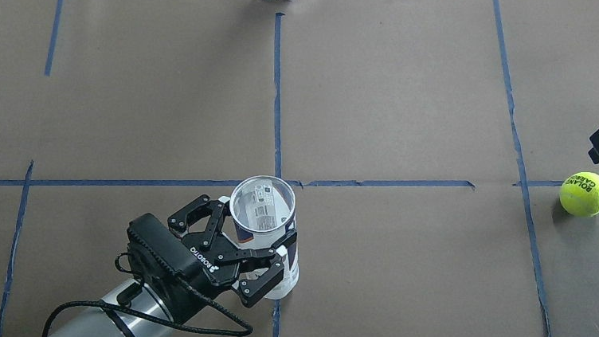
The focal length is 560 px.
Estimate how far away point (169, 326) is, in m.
0.581
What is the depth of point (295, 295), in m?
0.829
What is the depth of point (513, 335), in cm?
81.6
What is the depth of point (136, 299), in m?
0.563
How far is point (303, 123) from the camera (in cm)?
94.0
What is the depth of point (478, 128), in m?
0.938
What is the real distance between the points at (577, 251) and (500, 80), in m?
0.329
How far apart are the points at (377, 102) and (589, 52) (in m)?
0.396
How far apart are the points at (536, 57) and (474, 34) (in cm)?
11.6
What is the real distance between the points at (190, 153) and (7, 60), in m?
0.379
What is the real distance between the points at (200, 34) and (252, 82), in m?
0.138
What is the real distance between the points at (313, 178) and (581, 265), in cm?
43.3
